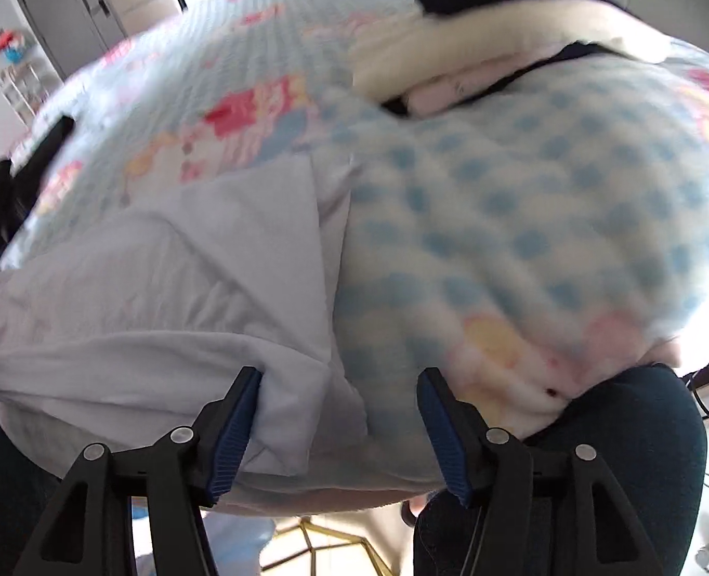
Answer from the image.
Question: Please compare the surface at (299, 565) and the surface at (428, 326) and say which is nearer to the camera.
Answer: The surface at (428, 326)

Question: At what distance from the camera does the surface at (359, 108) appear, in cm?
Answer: Approximately 20.5 cm

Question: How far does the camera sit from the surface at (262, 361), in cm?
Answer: Approximately 10.6 cm

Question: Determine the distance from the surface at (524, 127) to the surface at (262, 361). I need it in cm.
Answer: Approximately 19.5 cm

